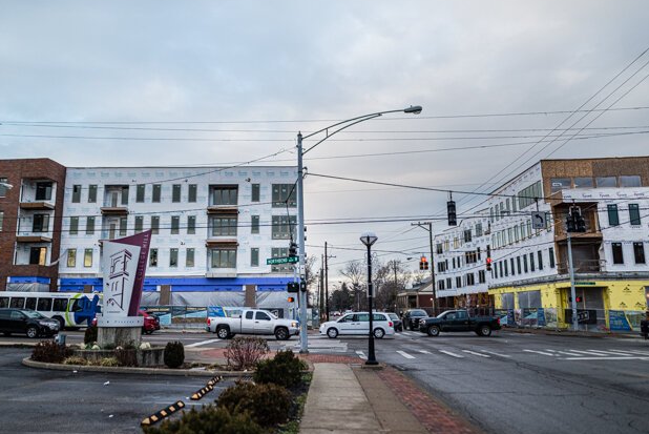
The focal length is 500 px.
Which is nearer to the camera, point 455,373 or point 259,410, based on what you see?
point 259,410

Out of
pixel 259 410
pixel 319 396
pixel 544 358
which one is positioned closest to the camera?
pixel 259 410

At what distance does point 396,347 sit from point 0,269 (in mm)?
40916

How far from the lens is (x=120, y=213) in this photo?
165ft

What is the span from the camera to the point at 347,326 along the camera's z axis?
33.0 meters

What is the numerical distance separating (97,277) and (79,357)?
37.1m

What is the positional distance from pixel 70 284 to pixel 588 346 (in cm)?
4553

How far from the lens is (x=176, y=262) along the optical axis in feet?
165

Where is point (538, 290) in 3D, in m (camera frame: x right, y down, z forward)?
(20.62, 7.11, 49.40)

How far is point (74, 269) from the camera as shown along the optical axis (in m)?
50.1

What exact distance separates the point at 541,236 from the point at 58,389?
46002 mm

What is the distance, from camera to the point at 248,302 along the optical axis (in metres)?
49.1

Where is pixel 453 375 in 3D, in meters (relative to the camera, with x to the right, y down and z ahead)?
(3.76, 4.65, 14.93)

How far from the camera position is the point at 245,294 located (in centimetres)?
4940

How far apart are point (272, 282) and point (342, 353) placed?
93.4ft

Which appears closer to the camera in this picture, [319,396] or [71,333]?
[319,396]

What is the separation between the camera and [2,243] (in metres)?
48.0

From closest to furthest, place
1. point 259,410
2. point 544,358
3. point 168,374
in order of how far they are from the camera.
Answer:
point 259,410 < point 168,374 < point 544,358

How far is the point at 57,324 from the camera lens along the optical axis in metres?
30.1

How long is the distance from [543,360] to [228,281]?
35.5 m

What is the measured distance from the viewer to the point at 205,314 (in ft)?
141

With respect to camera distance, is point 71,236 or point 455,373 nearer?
point 455,373

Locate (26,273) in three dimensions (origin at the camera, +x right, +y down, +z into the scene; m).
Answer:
(-28.46, 5.42, 47.37)
